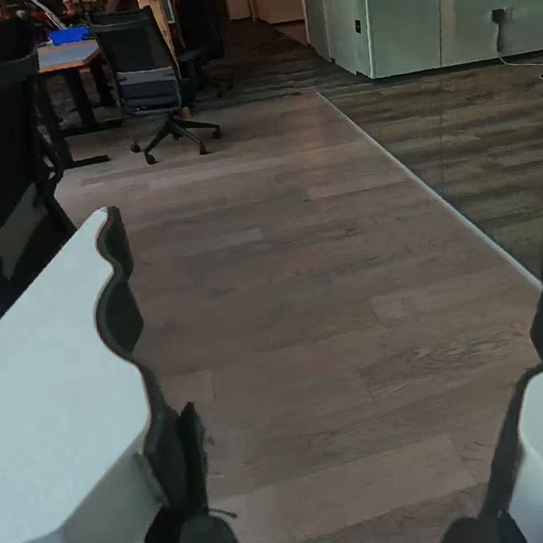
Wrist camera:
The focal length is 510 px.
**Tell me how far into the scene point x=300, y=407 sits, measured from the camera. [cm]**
150.0 centimeters

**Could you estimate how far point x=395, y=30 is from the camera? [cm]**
367.8 centimeters

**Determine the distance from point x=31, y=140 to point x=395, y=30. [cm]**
317.1 centimeters

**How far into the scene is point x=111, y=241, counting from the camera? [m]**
0.120 meters

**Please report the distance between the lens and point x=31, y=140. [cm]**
133.2 centimeters

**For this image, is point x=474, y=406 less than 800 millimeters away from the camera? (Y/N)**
N

